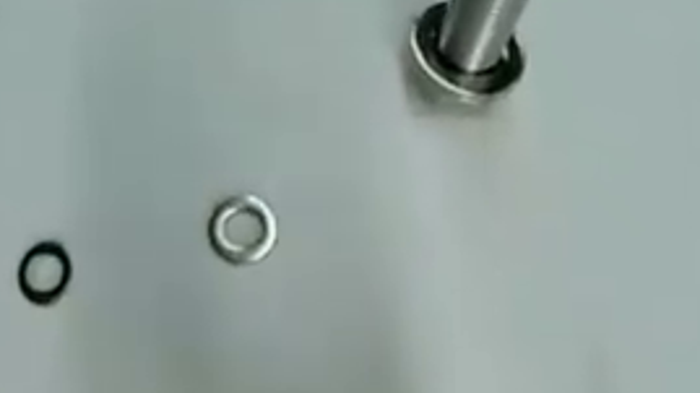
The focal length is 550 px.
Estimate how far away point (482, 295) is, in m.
0.15
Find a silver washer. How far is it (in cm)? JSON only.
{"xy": [243, 253], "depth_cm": 15.2}
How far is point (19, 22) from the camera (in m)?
0.18
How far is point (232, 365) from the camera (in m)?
0.14
